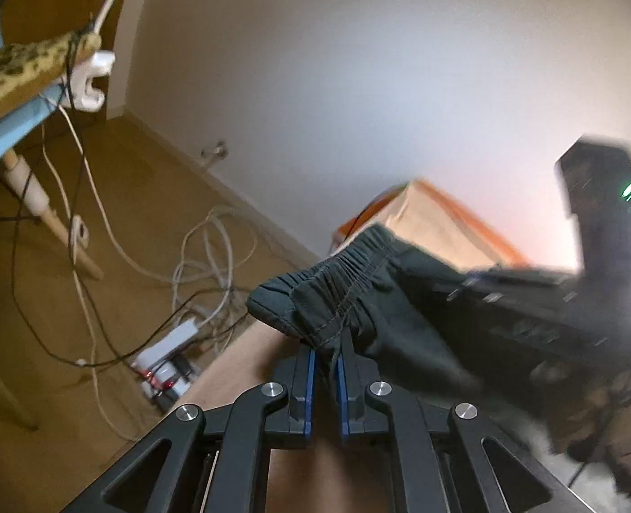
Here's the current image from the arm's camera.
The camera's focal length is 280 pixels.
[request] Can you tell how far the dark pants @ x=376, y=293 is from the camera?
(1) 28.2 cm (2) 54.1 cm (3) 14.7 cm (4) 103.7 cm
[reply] 3
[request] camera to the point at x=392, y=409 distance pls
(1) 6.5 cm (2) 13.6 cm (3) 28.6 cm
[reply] 1
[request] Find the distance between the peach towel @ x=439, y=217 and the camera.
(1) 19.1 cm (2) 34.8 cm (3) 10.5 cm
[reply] 2
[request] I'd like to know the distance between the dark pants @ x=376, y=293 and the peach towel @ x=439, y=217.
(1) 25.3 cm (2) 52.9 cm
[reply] 1
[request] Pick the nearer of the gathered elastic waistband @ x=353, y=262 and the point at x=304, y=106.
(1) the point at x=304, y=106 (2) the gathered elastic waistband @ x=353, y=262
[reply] 2
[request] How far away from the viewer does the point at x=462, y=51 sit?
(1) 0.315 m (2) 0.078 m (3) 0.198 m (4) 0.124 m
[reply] 1
